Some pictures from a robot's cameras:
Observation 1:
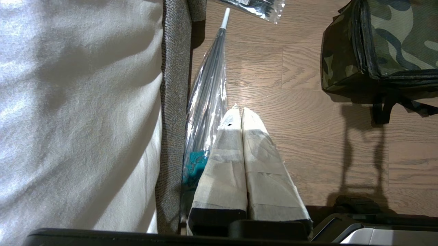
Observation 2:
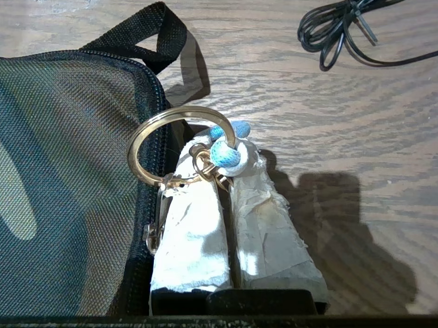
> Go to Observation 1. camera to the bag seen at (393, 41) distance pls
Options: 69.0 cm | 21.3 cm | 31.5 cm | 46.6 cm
46.6 cm
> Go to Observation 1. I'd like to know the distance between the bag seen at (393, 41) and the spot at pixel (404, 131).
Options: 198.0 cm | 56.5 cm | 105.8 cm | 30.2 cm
30.2 cm
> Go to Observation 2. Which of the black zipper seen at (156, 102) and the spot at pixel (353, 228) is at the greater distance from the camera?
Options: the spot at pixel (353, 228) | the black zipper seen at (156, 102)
the spot at pixel (353, 228)
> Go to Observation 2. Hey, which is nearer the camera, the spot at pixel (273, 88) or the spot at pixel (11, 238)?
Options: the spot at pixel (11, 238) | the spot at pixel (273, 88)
the spot at pixel (11, 238)
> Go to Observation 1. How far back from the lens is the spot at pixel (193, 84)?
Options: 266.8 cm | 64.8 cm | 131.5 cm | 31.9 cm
64.8 cm
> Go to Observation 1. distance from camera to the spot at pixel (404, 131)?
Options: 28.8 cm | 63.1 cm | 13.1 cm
63.1 cm
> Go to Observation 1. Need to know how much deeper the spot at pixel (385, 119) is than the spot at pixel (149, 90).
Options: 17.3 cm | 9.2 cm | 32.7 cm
32.7 cm
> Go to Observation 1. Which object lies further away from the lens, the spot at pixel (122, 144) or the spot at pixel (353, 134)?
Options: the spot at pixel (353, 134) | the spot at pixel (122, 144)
the spot at pixel (353, 134)
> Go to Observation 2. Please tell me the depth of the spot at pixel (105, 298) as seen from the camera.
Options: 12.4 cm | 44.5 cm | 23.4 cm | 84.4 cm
12.4 cm
